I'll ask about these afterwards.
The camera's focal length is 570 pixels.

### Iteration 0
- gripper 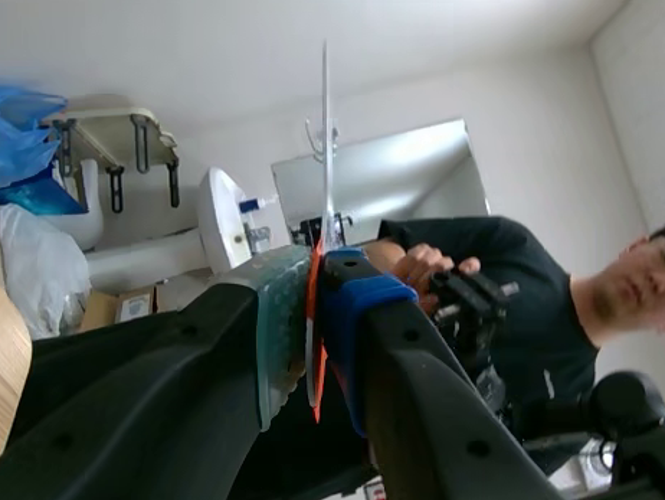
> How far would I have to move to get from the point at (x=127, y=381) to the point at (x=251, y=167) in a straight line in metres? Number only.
2.42
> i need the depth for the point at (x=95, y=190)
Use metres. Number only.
2.11

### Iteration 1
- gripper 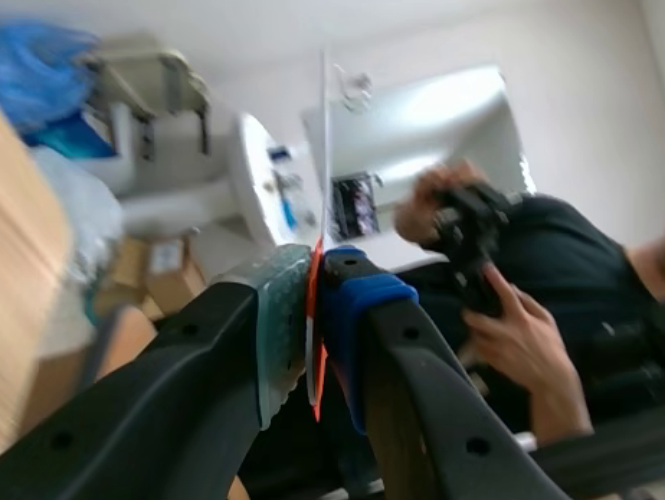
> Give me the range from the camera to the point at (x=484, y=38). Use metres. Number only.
2.25
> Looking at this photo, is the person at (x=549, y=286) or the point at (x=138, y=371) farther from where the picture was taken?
person at (x=549, y=286)
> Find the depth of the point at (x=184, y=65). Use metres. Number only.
1.90
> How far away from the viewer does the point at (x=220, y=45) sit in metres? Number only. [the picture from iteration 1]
2.06
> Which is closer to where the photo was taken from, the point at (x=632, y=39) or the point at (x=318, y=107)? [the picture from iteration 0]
point at (x=632, y=39)
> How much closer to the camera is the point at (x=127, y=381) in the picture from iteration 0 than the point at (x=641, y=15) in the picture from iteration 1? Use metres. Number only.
2.09
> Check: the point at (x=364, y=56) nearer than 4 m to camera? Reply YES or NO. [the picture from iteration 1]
YES
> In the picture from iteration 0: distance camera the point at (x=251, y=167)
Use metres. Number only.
2.45
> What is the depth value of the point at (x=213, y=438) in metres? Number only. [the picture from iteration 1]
0.09
